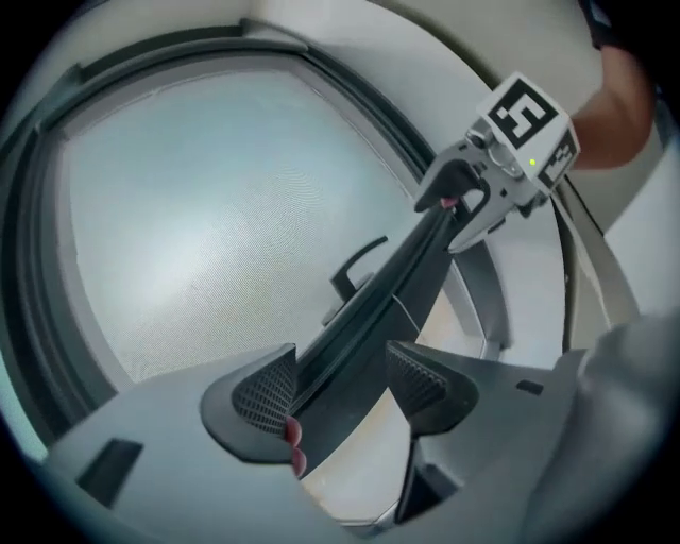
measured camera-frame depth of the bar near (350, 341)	18.6 cm
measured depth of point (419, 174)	38.5 cm
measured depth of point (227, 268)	18.6 cm
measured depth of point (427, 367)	6.9 cm
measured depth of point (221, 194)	19.4 cm
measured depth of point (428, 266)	28.8 cm
